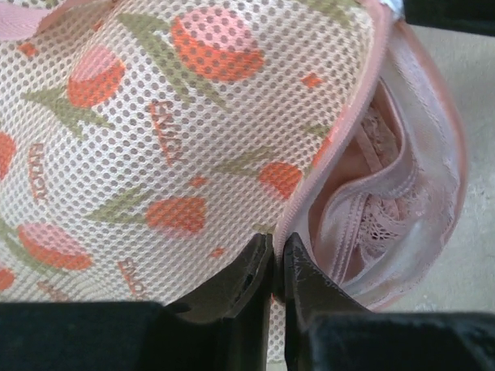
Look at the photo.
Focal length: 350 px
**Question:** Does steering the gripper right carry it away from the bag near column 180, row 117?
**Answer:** yes

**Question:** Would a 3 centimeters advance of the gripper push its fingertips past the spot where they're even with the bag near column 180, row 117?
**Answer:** yes

